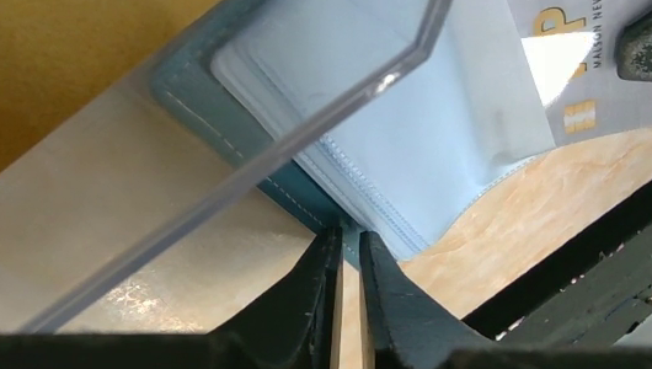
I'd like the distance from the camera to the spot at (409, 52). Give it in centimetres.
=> 11.6 cm
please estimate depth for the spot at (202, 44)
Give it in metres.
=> 0.102 m
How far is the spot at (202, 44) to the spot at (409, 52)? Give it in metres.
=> 0.044 m
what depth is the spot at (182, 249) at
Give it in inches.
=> 5.2 in
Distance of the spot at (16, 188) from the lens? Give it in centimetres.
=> 10.4 cm
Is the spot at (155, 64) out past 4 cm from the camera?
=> yes
